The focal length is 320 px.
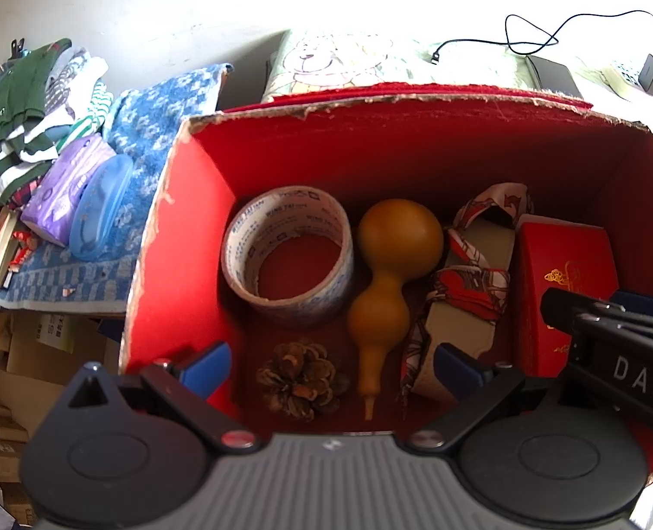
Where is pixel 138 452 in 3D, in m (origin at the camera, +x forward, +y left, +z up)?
(0.049, 0.038, -0.038)

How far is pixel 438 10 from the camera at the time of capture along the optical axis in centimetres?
39.8

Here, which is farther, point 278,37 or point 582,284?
point 278,37

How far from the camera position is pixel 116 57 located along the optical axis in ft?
1.481

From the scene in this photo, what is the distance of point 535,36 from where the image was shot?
37.1 centimetres

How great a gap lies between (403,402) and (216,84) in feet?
1.573

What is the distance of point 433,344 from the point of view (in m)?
0.176

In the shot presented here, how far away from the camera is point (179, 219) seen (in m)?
0.148

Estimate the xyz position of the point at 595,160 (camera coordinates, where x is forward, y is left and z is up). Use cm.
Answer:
(15.4, -18.4, 7.3)

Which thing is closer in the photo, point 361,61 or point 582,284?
point 582,284

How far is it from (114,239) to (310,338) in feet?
0.910

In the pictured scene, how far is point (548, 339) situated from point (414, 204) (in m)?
0.121

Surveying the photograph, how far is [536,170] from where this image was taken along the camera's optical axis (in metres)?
0.175

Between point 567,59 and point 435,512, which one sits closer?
point 435,512

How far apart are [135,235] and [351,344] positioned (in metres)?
0.267

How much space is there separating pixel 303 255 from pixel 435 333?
12.0 cm

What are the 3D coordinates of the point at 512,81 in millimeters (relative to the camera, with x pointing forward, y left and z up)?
(319, -242, 243)

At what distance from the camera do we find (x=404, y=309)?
7.74 inches

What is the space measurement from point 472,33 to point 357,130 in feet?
1.425

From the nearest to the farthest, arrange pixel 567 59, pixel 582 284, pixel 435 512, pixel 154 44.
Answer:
pixel 435 512 < pixel 582 284 < pixel 567 59 < pixel 154 44

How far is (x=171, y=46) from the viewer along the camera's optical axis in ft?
1.520

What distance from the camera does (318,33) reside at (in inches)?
16.44

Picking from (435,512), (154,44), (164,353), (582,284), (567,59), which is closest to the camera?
(435,512)
